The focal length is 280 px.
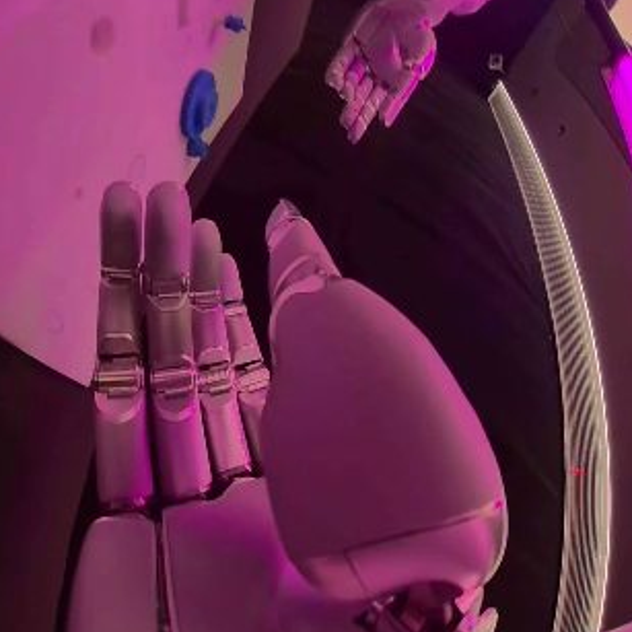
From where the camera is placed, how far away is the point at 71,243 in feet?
0.458

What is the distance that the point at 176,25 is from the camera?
15.4 centimetres

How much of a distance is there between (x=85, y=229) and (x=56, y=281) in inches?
1.42

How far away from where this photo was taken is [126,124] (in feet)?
0.510

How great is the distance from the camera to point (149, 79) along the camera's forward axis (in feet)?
0.514

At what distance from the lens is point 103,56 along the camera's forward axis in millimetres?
104

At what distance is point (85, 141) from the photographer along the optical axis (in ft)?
0.396

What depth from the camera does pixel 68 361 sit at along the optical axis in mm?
169

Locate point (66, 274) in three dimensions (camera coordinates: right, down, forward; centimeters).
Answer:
(-17.3, -2.2, 14.5)

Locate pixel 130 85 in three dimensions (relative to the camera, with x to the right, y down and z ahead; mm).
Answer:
(-127, -128, 140)

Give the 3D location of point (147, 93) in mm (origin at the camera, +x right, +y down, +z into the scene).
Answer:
(-129, -138, 163)

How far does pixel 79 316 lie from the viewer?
0.173 metres

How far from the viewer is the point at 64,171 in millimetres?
113
